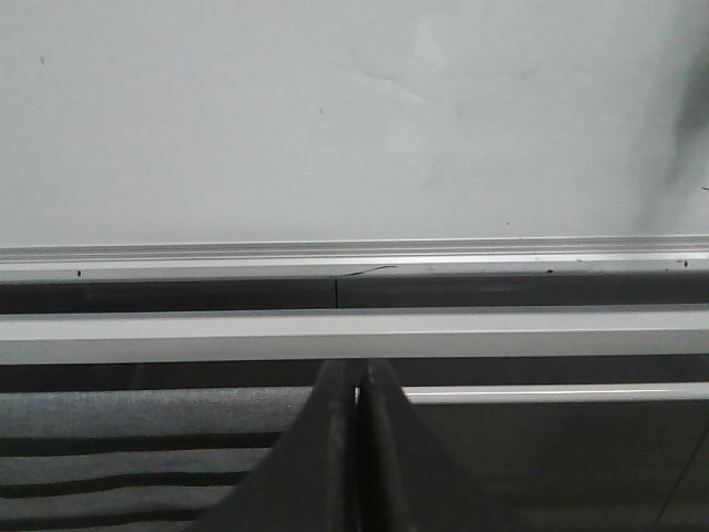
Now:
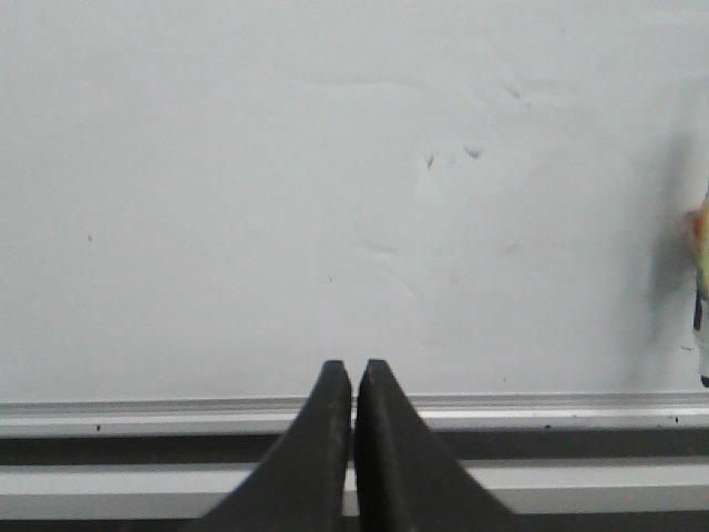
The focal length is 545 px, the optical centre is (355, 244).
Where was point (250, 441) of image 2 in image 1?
[245, 287]
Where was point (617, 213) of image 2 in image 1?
[653, 29]
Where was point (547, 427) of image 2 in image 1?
[549, 272]
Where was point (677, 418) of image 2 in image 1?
[686, 262]
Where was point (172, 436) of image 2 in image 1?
[163, 281]
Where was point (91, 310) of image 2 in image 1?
[60, 148]
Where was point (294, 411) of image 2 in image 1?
[287, 257]
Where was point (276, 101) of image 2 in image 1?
out of view
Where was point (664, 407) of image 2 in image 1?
[675, 251]
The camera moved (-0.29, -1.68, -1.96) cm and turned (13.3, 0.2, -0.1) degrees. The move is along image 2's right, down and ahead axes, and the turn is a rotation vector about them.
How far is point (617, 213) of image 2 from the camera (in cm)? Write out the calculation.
Match in image 1: (653, 29)
Lens distortion: small
Without the rotation = (653, 29) rotated by (-13.3, -0.2, 0.1) degrees = (633, 166)
Disparity in y = 166 - 213 = -47 px
Pixels from centre = 166 - 244 = -78 px
Depth = (focal length · move down - pixels from centre · move ahead) / disparity = (545 · (-1.68) - (-78) · (-1.96)) / (-47) = (-915.6 - 152.88) / (-47) = -1068.48 / (-47) = 22.7 cm
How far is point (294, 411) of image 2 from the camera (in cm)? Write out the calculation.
Match in image 1: (287, 257)
Lens distortion: small
Without the rotation = (287, 257) rotated by (-13.3, -0.2, 0.1) degrees = (283, 387)
Disparity in y = 387 - 411 = -24 px
Pixels from centre = 387 - 244 = 143 px
Depth = (focal length · move down - pixels from centre · move ahead) / disparity = (545 · (-1.68) - 143 · (-1.96)) / (-24) = (-915.6 - (-280.28)) / (-24) = -635.32 / (-24) = 26.5 cm
